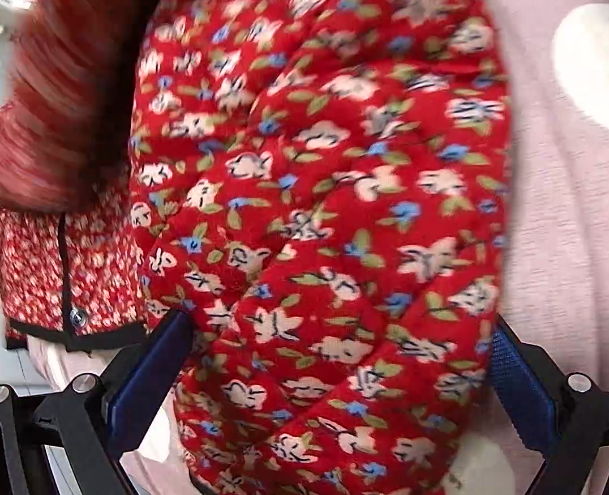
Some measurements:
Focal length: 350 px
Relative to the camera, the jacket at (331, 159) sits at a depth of 0.094 m.
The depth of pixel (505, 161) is 0.080 m.
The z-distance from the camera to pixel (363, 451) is 0.089 m.
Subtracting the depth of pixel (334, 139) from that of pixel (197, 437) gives 0.021 m.
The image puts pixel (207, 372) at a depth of 0.110 m.
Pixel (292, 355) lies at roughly 0.098 m from the camera.
